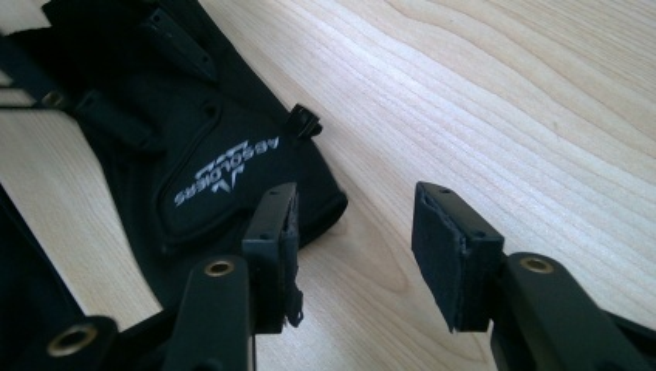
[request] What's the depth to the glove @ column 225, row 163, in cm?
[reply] Close to 14.9 cm.
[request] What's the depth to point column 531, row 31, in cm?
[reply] Close to 17.2 cm.
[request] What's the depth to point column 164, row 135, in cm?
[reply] Close to 16.2 cm.
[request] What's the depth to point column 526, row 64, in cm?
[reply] Close to 16.7 cm.
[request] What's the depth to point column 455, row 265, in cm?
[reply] Close to 7.3 cm.
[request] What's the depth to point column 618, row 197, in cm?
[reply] Close to 14.4 cm.
